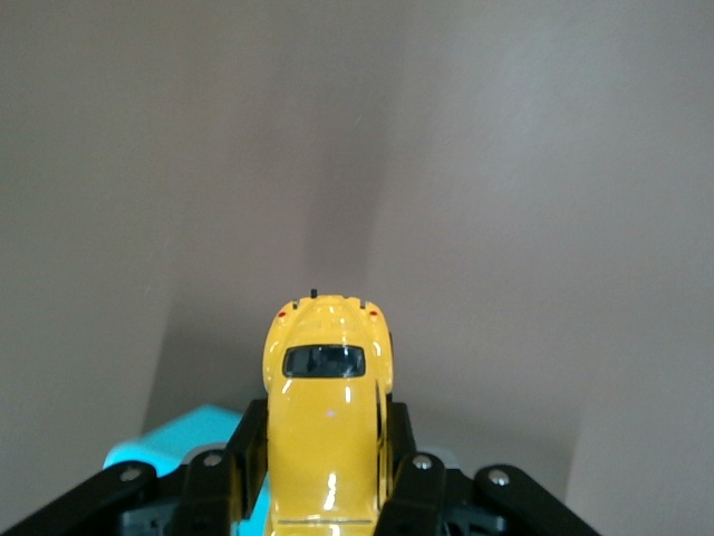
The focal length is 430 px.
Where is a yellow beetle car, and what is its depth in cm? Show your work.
Position in the image: (328, 371)
Edges: (268, 413), (385, 413)
Size in the image = 385 - 268 = 117 px
Real size ≈ 3.8 cm
Distance from the camera = focal length × real size / size in the image = 430 × 3.8 / 117 = 14.0 cm
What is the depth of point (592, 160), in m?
0.317
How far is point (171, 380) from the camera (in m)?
0.348
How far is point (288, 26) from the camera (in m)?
0.331
